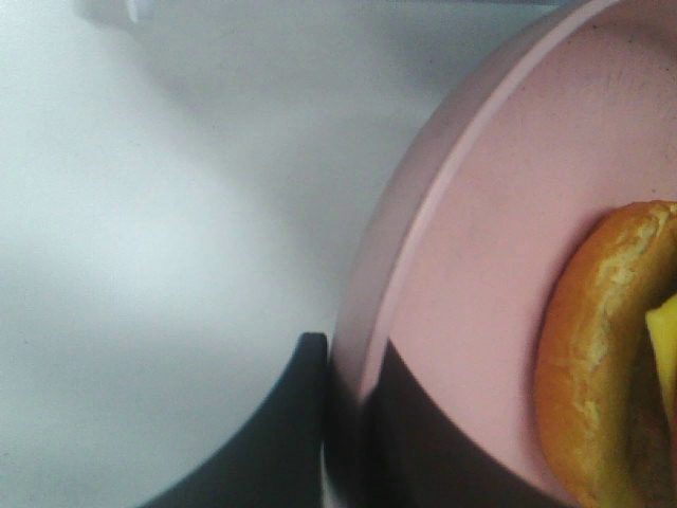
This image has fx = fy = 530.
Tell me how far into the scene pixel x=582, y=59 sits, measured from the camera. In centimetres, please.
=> About 13 centimetres.
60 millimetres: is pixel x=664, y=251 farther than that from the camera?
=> Yes.
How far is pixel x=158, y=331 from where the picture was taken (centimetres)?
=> About 22 centimetres.
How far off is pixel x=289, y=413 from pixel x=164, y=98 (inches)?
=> About 6 inches.
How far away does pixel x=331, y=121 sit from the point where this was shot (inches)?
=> About 10 inches.
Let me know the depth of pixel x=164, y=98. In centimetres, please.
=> About 21 centimetres.
